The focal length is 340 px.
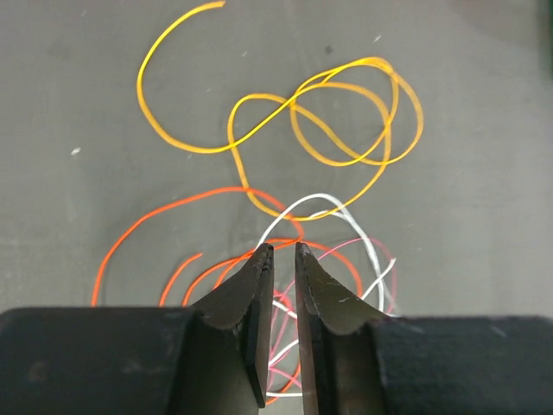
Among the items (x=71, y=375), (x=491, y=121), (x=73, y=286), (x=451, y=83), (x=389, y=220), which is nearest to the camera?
(x=71, y=375)

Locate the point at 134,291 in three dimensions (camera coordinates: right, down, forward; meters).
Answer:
(-0.089, 0.051, 0.204)

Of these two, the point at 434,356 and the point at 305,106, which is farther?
the point at 305,106

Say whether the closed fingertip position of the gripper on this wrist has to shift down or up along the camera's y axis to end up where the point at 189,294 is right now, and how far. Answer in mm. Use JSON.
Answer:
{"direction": "down", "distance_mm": 36}

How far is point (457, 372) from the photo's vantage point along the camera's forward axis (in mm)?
30

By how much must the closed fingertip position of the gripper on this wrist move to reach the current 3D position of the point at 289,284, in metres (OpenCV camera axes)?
(0.005, 0.036, 0.097)

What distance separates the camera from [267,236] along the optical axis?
0.782 feet

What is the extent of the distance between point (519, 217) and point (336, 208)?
0.764ft

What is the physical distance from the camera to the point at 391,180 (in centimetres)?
28.3

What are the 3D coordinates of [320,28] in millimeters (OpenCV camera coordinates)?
(30, -136, 253)

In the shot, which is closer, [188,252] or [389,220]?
[188,252]

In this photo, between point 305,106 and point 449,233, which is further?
point 449,233

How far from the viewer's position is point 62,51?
186mm

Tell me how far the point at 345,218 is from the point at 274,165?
71mm

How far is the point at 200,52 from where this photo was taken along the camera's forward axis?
21.7cm

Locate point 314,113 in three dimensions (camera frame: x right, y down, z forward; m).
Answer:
(0.025, -0.070, 0.252)

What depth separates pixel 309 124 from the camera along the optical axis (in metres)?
0.25

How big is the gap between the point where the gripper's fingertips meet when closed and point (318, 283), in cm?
5.3

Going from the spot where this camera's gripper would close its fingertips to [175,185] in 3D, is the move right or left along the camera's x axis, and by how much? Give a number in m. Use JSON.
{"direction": "left", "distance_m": 0.067}

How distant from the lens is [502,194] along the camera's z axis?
0.34 metres

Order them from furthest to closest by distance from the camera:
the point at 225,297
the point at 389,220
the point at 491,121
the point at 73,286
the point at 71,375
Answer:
1. the point at 491,121
2. the point at 389,220
3. the point at 73,286
4. the point at 225,297
5. the point at 71,375

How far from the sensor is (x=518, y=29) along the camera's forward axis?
34.8 cm

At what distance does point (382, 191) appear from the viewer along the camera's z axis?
0.915 feet

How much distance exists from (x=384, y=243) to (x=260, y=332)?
21.7cm

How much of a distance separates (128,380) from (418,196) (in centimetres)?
29.9

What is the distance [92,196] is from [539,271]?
0.44m

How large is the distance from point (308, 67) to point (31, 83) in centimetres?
17.4
